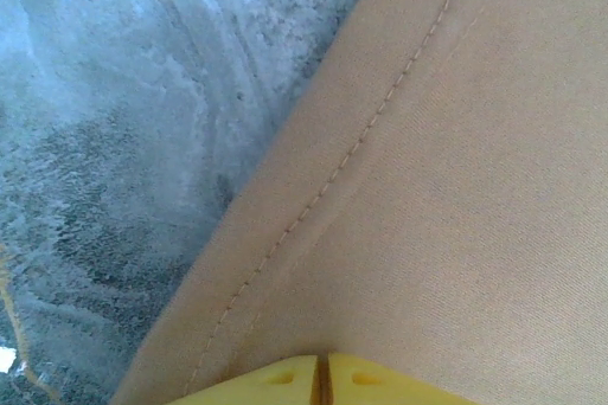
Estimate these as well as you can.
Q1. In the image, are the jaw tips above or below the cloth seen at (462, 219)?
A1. Below.

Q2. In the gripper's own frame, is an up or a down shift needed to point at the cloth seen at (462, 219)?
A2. Up.

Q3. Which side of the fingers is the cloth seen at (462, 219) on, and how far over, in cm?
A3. 2.8 centimetres right.

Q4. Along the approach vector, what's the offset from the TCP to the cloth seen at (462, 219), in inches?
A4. Roughly 0.5 inches.

